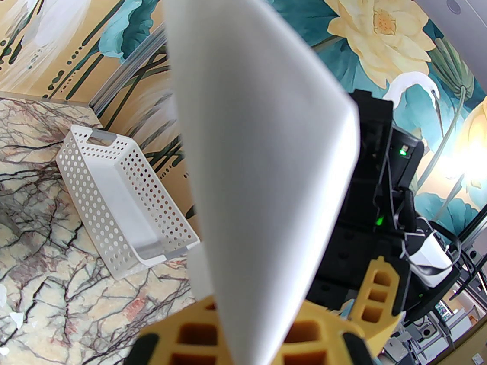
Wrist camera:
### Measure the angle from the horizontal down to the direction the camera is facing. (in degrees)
12

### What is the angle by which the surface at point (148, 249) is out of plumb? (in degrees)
88

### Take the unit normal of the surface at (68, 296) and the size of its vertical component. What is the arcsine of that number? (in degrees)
90

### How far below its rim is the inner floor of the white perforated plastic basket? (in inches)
3

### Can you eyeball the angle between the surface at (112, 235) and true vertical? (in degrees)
5

